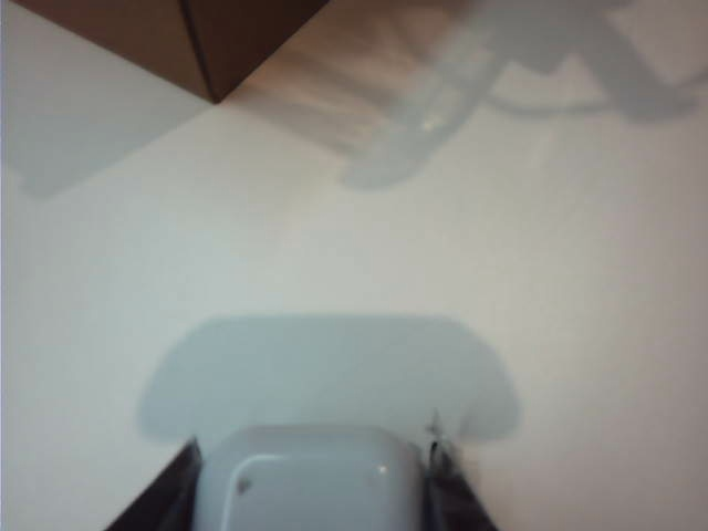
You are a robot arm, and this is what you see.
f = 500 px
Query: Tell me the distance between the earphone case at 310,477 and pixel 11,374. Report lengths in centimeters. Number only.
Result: 8.2
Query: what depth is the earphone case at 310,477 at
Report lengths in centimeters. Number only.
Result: 8.4
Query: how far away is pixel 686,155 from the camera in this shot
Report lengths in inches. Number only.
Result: 5.9
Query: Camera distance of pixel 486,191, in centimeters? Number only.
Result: 14.4
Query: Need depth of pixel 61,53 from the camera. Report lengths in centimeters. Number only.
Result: 16.8
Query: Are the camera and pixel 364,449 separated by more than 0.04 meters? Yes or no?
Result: yes
